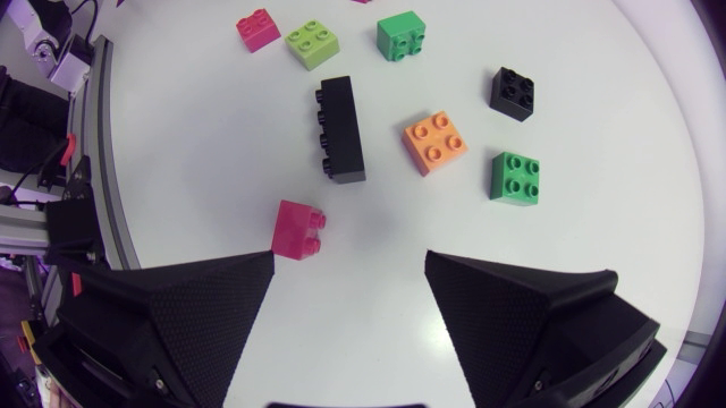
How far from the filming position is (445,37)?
0.187m

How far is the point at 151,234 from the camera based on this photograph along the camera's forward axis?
0.181 meters

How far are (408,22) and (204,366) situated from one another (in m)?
0.219

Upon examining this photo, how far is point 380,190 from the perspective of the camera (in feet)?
0.563

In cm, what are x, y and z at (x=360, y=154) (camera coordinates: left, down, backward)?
(-0.4, -2.0, -14.5)

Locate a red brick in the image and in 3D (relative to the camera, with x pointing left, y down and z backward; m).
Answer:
[297,228], at (0.031, 0.021, -0.141)

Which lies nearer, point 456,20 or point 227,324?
point 227,324

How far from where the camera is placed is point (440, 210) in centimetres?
16.7

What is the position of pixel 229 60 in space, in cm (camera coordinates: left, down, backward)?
(11.6, -12.2, -19.9)

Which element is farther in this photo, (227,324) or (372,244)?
(372,244)

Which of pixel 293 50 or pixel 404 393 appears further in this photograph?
pixel 293 50

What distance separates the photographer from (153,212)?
0.603 feet

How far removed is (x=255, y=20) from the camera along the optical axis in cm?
18.1

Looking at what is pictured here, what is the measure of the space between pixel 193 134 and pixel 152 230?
0.097 meters

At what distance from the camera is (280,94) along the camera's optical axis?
188 mm

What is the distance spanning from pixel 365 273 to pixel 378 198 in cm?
5.0

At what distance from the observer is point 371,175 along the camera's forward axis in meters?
0.174

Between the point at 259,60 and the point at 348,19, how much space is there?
8.8 centimetres
